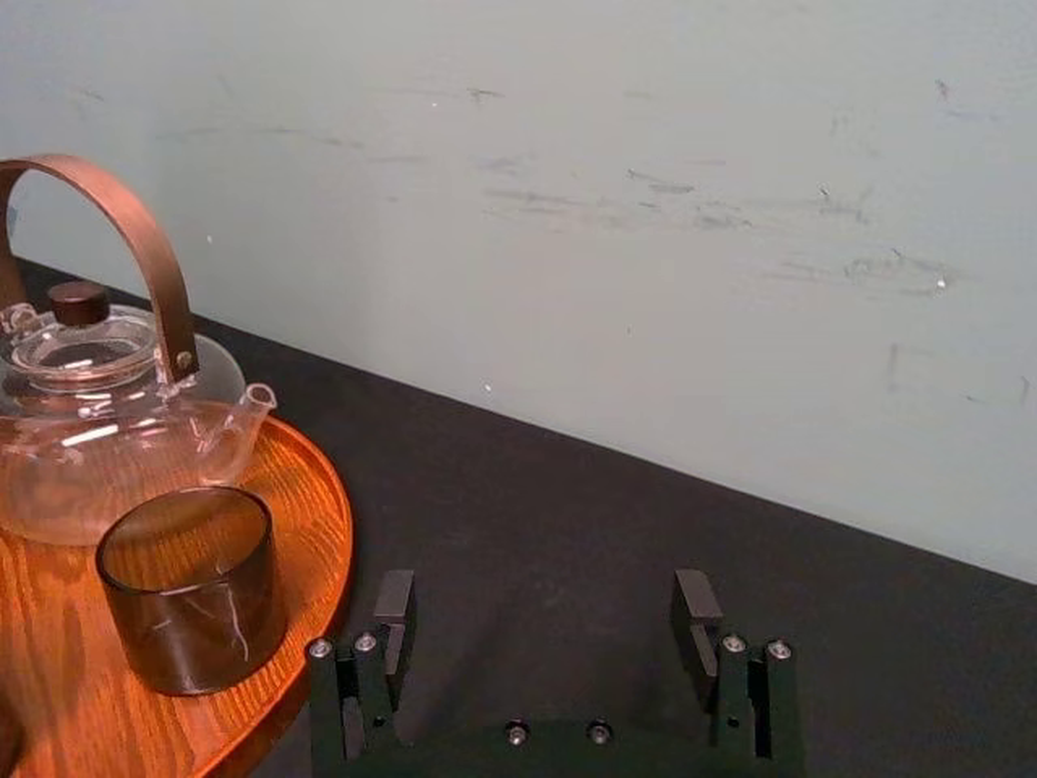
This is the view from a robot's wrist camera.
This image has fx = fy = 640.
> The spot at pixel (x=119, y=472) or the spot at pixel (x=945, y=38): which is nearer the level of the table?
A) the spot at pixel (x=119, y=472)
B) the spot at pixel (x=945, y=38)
A) the spot at pixel (x=119, y=472)
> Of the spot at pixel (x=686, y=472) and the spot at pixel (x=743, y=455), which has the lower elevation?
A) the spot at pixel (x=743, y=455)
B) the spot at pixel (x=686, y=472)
B) the spot at pixel (x=686, y=472)
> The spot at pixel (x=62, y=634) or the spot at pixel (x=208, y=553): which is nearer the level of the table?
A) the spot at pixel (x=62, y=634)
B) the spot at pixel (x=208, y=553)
A) the spot at pixel (x=62, y=634)
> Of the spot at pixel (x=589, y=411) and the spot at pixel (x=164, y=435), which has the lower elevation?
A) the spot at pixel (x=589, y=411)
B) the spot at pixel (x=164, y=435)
A) the spot at pixel (x=589, y=411)
